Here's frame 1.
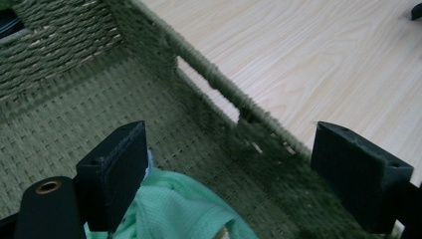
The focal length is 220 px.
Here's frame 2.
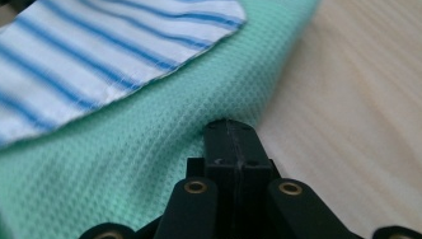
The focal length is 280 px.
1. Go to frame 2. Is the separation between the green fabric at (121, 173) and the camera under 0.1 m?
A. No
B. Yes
B
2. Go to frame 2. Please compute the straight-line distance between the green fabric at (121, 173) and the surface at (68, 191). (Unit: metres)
0.017 m.
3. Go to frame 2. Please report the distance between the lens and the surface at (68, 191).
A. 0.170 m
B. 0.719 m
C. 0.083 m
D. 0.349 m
C
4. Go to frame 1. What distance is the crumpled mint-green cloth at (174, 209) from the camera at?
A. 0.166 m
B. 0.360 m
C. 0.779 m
A
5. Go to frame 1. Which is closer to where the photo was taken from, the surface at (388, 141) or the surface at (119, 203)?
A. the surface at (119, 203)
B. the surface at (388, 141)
A
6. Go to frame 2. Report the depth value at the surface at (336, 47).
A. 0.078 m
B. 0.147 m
B
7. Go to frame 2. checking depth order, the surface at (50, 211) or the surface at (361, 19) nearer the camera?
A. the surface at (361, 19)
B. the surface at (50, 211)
B
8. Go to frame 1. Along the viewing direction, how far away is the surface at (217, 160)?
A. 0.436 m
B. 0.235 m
B
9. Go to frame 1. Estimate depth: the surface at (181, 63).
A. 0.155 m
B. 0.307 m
B
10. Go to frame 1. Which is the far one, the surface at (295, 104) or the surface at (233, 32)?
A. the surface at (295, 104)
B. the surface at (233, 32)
B
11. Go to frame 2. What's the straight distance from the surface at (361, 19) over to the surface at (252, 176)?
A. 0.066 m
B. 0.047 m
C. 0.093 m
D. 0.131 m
D
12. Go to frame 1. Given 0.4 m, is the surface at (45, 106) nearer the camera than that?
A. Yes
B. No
A
